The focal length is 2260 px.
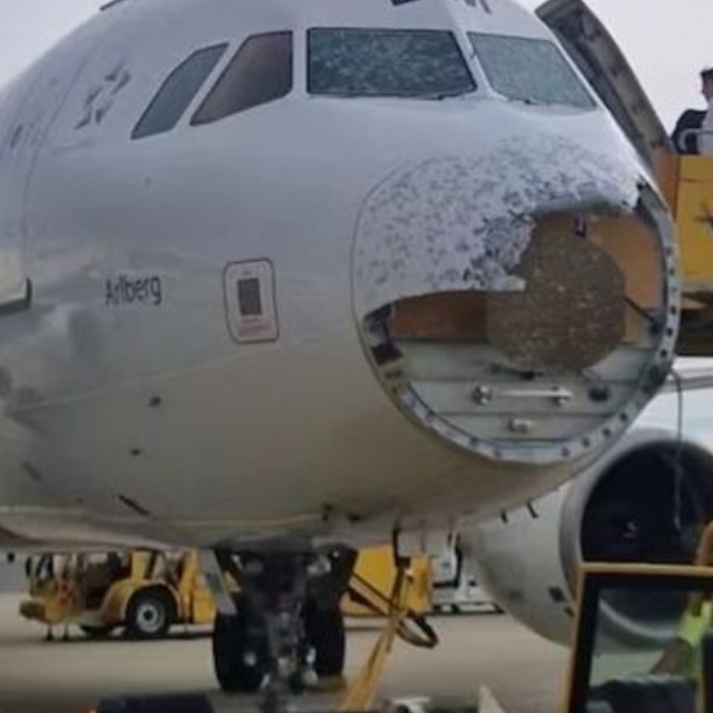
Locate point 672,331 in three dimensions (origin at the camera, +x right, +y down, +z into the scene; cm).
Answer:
(100, -8, 717)

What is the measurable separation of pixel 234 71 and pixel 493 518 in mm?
1814

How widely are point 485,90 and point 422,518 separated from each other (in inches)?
58.2

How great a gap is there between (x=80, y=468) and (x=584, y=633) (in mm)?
4522

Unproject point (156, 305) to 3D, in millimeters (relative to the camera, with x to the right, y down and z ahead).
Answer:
(-677, -172, 7645)

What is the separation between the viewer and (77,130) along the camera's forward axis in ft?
28.0

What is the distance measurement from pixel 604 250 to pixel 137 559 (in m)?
16.4

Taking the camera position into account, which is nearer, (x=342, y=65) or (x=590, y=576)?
(x=590, y=576)

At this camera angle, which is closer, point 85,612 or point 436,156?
point 436,156

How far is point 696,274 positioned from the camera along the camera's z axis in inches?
409

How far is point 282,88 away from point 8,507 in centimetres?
286

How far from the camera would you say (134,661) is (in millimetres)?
18495

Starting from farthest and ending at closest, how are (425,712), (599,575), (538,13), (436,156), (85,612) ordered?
(85,612) > (538,13) > (436,156) > (425,712) > (599,575)

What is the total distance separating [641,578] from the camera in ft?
13.2

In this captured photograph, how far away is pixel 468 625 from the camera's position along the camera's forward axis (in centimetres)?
2349

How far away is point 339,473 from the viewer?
7.26 meters

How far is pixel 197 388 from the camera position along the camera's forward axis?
24.5 feet

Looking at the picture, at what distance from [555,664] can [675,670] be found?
43.4 feet

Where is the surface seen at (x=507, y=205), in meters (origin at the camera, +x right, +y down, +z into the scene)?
(0.45, -0.45, 6.76)

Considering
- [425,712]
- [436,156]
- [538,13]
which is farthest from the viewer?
[538,13]

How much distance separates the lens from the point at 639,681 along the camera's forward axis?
4.25m

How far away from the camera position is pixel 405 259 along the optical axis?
22.1ft

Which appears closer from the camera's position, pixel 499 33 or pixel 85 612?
pixel 499 33
